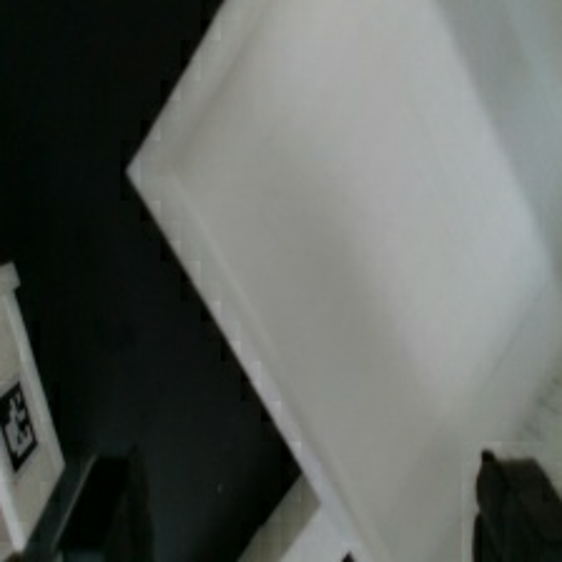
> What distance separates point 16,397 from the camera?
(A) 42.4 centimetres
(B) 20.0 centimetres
B
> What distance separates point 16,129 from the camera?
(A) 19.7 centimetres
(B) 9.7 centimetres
A
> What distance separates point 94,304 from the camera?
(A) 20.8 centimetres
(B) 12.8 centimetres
A
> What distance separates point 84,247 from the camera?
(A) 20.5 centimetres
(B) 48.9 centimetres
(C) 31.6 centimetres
A
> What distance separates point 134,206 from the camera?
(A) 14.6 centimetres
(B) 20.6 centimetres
B
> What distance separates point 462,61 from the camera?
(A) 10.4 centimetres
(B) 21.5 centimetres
B
